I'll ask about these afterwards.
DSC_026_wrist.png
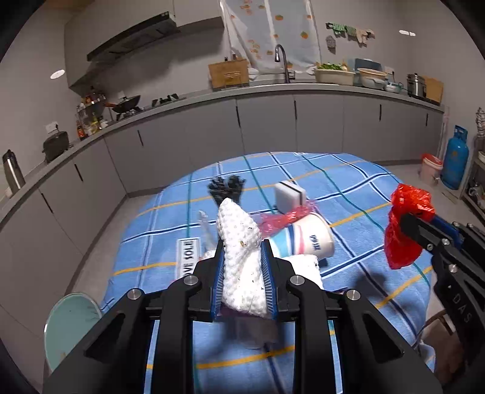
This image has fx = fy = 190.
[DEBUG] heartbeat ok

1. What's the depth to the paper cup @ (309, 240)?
0.21 meters
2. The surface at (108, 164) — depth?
1.40 meters
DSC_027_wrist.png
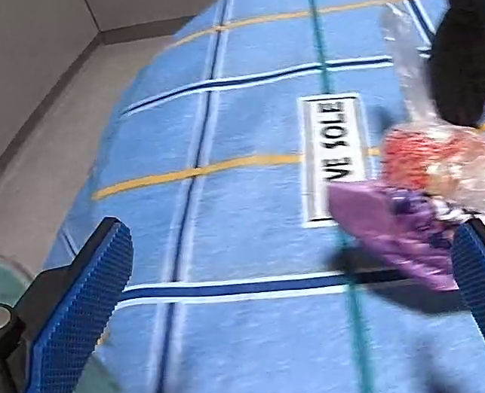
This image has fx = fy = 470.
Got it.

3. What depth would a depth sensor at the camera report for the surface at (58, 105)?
1.63 meters
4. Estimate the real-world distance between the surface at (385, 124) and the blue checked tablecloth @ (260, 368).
0.15 meters
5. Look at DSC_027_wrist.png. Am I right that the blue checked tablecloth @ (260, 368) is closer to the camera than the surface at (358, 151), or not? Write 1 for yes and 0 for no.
1
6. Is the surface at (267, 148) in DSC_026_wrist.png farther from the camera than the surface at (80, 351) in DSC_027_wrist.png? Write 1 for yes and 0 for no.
1
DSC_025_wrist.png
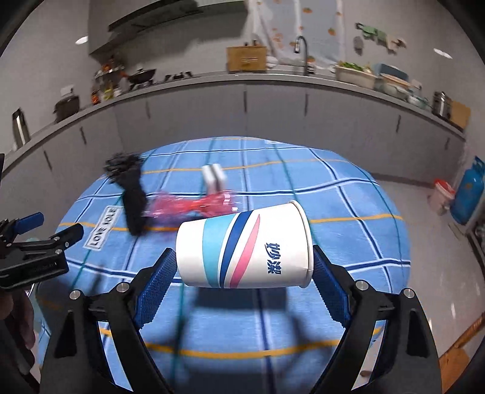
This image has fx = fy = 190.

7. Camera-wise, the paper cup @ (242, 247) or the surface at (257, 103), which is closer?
the paper cup @ (242, 247)
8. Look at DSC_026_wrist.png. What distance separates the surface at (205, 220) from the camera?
0.25 meters
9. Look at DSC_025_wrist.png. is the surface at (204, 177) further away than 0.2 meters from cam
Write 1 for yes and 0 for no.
1
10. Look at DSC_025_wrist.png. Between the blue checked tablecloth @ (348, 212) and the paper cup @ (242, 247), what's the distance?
0.21 meters
